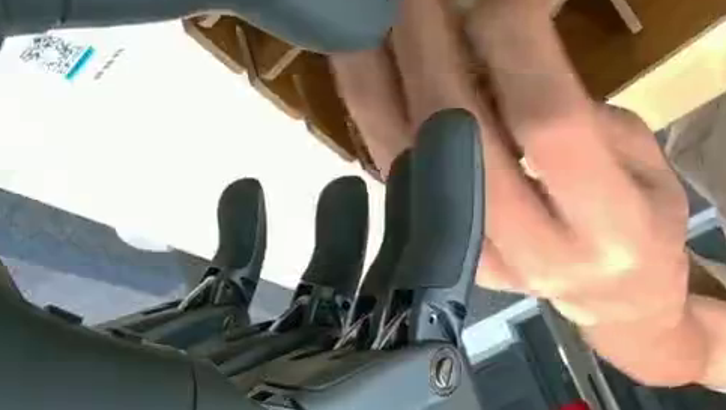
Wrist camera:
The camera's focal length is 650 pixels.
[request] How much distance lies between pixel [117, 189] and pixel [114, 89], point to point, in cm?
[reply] roughly 9.7 centimetres
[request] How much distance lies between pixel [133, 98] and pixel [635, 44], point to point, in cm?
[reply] roughly 23.1 centimetres
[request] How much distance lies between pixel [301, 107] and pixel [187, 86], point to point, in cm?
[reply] roughly 13.5 centimetres
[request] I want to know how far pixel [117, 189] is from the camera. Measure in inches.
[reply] roughly 15.5 inches
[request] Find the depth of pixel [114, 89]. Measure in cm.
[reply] roughly 31.2 centimetres
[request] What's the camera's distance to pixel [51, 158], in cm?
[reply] roughly 34.4 centimetres
